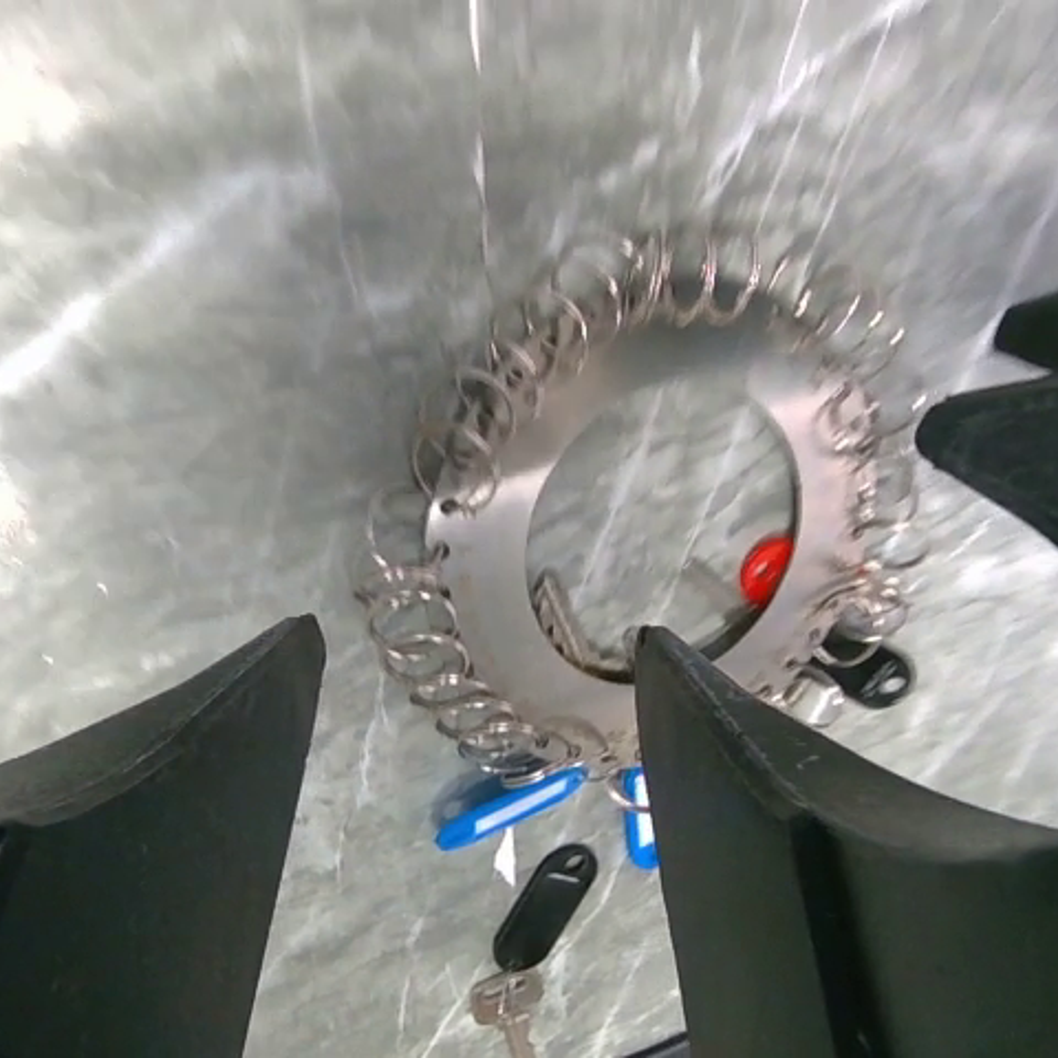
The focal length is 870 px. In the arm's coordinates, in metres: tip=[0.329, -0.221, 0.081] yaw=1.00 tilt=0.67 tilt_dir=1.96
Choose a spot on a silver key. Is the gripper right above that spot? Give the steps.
Silver key: pixel (503, 1001)
Spot straight below the gripper: (369, 520)
Error right in the picture ≈ 0.037 m
Error up in the picture ≈ -0.176 m
Picture right, in the arm's axes = (cos(yaw), sin(yaw)) = (cos(1.00), sin(1.00)) = (0.540, 0.841)
Picture up, in the arm's axes = (-sin(yaw), cos(yaw)) = (-0.841, 0.540)
Move = error right * picture right + error up * picture up = 0.037 * (0.540, 0.841) + (-0.176) * (-0.841, 0.540) = (0.168, -0.064) m
Goal = tip + move = (0.329, -0.221) + (0.168, -0.064) = (0.497, -0.285) m
Length of the move = sqrt(0.168^2 + (-0.064)^2) = 0.180 m
Lined up (within 0.02 m)? 0.180 >= 0.02, so no
